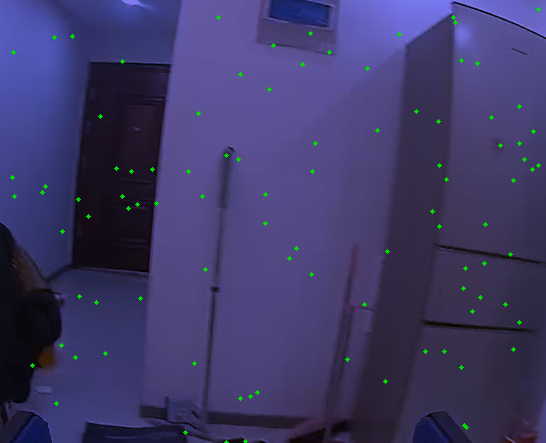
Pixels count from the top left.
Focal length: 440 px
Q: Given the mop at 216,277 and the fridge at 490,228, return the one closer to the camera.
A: The fridge
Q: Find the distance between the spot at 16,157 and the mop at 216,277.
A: 2.04 m
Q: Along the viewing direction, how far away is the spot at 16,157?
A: 2.74 m
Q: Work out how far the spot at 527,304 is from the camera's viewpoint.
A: 1.35 m
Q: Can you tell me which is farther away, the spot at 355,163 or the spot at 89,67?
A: The spot at 89,67
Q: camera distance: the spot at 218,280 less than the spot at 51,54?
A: Yes
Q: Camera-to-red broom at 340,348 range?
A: 1.56 m
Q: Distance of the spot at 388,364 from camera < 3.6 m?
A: Yes
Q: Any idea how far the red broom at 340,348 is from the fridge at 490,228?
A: 0.70 m
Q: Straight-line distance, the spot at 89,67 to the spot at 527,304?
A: 4.28 m
